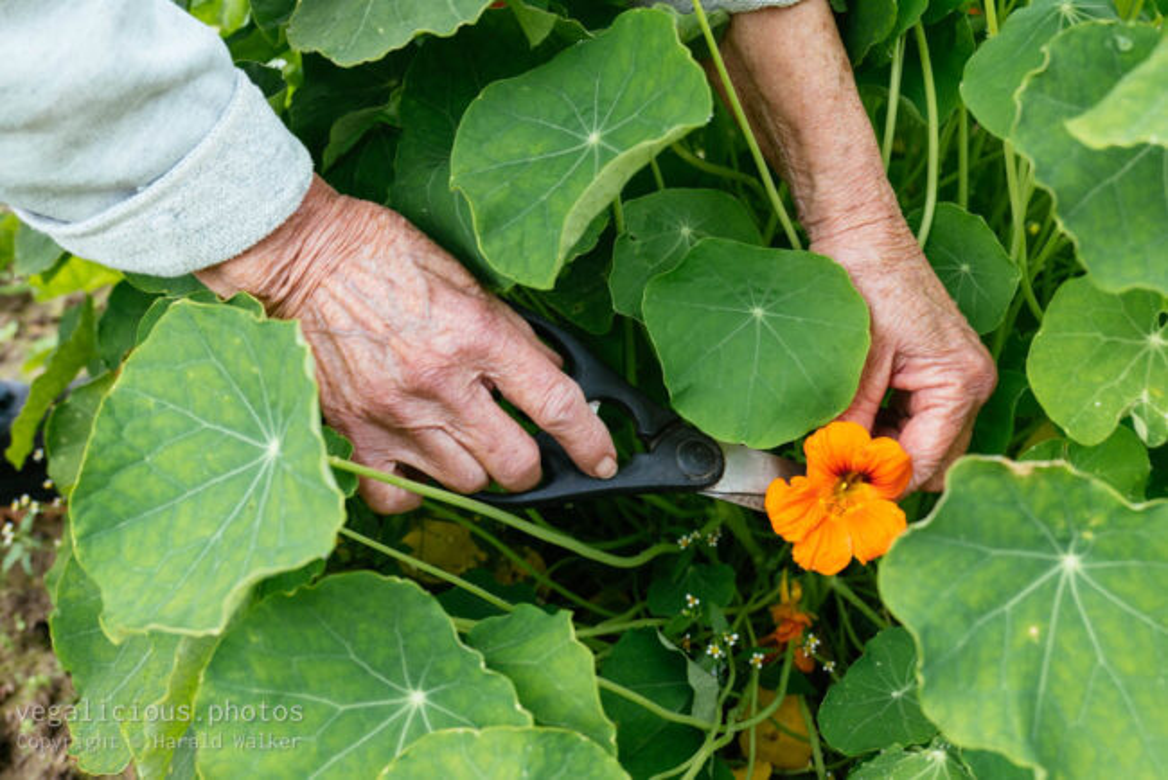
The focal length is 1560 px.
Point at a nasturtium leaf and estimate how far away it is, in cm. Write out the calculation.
Location: (203, 471)
Edges: (146, 629), (254, 317)
Size in the image = √((254 - 146)² + (629 - 317)²) = 330 px
Real size ≈ 12.2 cm
Depth = focal length × real size / size in the image = 1560 × 12.2 / 330 = 57.7 cm
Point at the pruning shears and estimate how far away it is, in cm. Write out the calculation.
Location: (658, 437)
Edges: (539, 434), (798, 473)
Size in the image = √((798 - 539)² + (473 - 434)²) = 262 px
Real size ≈ 11.1 cm
Depth = focal length × real size / size in the image = 1560 × 11.1 / 262 = 66.1 cm
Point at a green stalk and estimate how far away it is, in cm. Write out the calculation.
Location: (505, 516)
Edges: (329, 459), (674, 549)
Size in the image = √((674 - 329)² + (549 - 459)²) = 357 px
Real size ≈ 15.1 cm
Depth = focal length × real size / size in the image = 1560 × 15.1 / 357 = 66.0 cm
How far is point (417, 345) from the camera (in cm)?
63.4
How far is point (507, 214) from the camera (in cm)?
62.7
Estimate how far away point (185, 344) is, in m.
0.590
